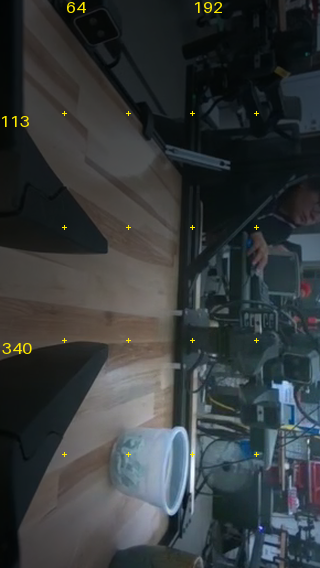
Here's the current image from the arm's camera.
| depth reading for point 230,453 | 323.9 centimeters |
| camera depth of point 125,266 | 54.2 centimeters |
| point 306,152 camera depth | 70.9 centimeters |
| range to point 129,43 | 241.8 centimeters |
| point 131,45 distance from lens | 243.8 centimeters |
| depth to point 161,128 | 71.6 centimeters |
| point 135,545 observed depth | 53.3 centimeters |
